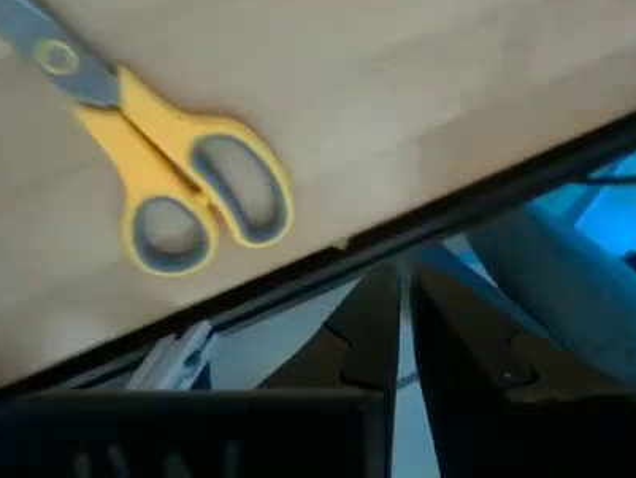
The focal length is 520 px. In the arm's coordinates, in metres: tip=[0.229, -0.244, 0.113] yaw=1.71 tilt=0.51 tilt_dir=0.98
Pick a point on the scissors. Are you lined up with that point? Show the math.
Scissors: at (153, 137)
Where the gripper would land: (256, 63)
Error right in the image ≈ -0.044 m
Error up in the image ≈ -0.020 m
Image right, in the arm's axes = (cos(yaw), sin(yaw)) = (cos(1.71), sin(1.71)) = (-0.139, 0.990)
Image up, in the arm's axes = (-sin(yaw), cos(yaw)) = (-0.990, -0.139)
Move = error right × image right + error up × image up = -0.044 × (-0.139, 0.990) + (-0.020) × (-0.990, -0.139) = (0.026, -0.041) m
Target = tip + move = (0.229, -0.244) + (0.026, -0.041) = (0.255, -0.285) m
Length of the move = √(0.026² + (-0.041)²) = 0.049 m
Lined up (within 0.02 m)? 0.049 ≥ 0.02, so no
